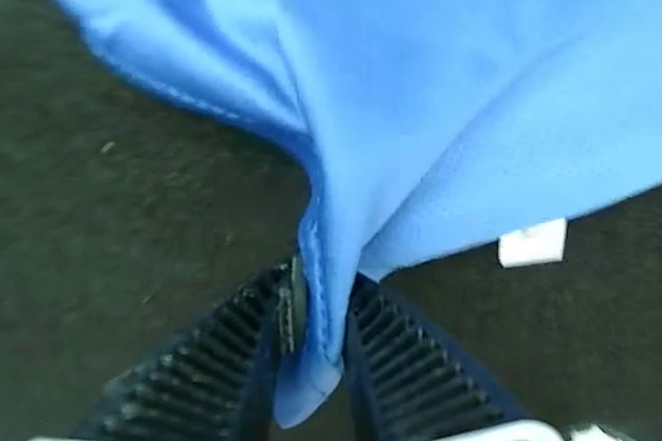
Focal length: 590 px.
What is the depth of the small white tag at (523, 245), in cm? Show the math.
Real span ~ 1.9 cm
Edge pixels: (498, 249), (564, 239)
Span in pixels = sqrt((564 - 498)**2 + (249 - 239)**2) = 67 px
Depth = focal length * real span / span in pixels = 590 * 1.9 / 67 = 16.7 cm
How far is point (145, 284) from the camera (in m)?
0.18
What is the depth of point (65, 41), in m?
0.15
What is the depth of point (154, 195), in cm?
16.7
